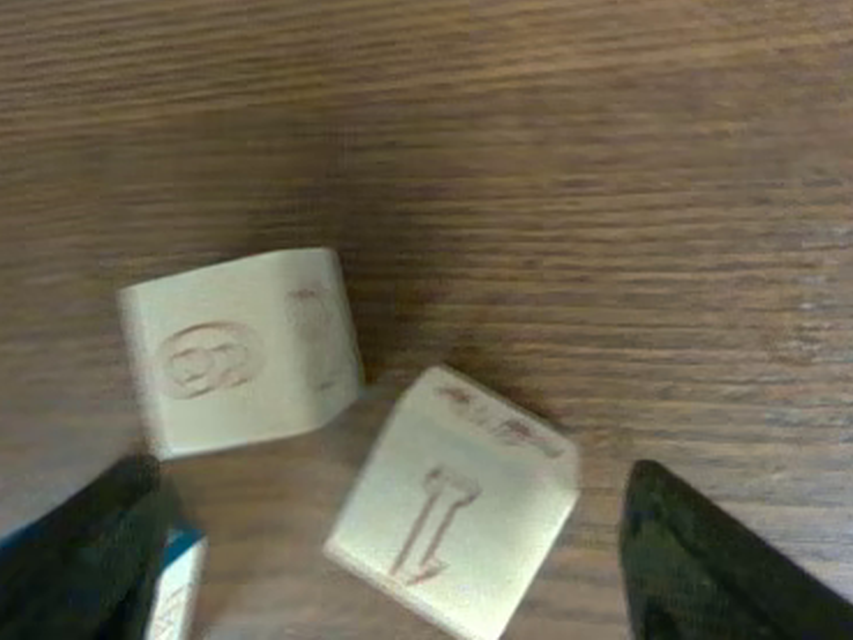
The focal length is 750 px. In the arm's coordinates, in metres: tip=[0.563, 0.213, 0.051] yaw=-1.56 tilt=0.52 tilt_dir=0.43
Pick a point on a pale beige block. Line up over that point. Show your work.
Pale beige block: pixel (458, 504)
Spot straight below the gripper: (424, 446)
Offset right in the image ≈ 0.006 m
Offset up in the image ≈ -0.008 m
Image right, in the arm's axes = (cos(yaw), sin(yaw)) = (cos(-1.56), sin(-1.56)) = (0.011, -1.000)
Image up, in the arm's axes = (-sin(yaw), cos(yaw)) = (1.000, 0.011)
Move = offset right × image right + offset up × image up = 0.006 × (0.011, -1.000) + (-0.008) × (1.000, 0.011) = (-0.008, -0.006) m
New position = tip + move = (0.563, 0.213) + (-0.008, -0.006) = (0.555, 0.207) m
Distance to move = √((-0.008)² + (-0.006)²) = 0.010 m
Lined up to begin with (within 0.02 m)? 0.010 < 0.02, so yes
